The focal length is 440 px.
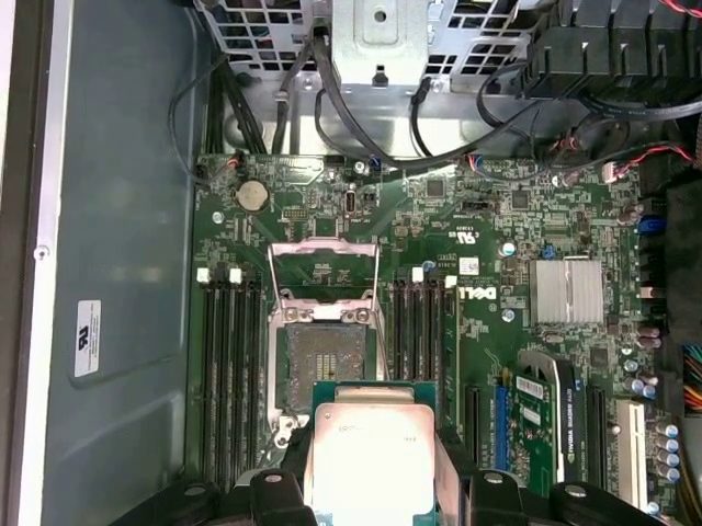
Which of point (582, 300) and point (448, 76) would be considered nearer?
point (582, 300)

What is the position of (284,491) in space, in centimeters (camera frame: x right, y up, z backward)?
(-1.5, -5.2, -10.1)

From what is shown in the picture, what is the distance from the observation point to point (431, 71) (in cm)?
30.4

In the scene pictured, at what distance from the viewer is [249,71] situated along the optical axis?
0.31 m

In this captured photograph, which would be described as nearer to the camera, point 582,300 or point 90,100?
point 90,100

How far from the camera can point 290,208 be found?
293 millimetres

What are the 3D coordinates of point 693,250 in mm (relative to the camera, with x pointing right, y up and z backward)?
(198, 10, -248)

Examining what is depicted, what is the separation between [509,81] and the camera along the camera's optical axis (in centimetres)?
31.3

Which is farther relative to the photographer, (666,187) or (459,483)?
(666,187)

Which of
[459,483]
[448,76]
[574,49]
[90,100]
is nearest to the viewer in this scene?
[459,483]

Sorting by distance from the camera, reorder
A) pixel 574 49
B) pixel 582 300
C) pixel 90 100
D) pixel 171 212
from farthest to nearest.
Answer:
pixel 582 300 > pixel 171 212 > pixel 574 49 > pixel 90 100

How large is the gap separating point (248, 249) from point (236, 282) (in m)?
0.03

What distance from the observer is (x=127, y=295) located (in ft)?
0.69

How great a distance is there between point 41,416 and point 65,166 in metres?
0.09

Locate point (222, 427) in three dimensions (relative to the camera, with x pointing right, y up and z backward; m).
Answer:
(-0.081, -0.103, -0.279)

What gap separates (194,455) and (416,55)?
271mm

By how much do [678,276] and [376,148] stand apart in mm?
196

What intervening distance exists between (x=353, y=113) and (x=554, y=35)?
136mm

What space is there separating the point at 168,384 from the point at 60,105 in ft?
0.56

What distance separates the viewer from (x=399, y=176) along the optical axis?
296mm

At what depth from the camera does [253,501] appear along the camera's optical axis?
97 millimetres

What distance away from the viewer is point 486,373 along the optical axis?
286mm

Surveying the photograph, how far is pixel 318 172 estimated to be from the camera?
0.969 feet
